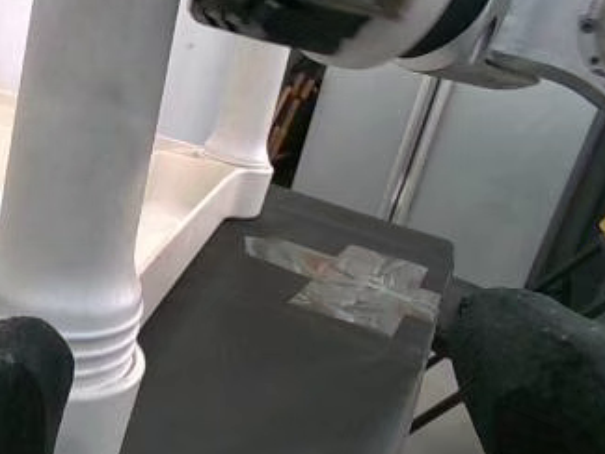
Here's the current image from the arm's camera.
Input: Range to the spot at [382, 51], in inches? Leave out the unit.
Output: 8.9
Input: Estimate the distance between the camera and the spot at [389, 43]. (in inches) Leave out the unit.
Output: 8.8
Input: What's the distance to the spot at [587, 427] from the camera position, in inches? Leave out the unit.
Output: 2.8
Input: Estimate the distance between the camera and the spot at [183, 428]. (in inches) Leave out the unit.
Output: 11.7
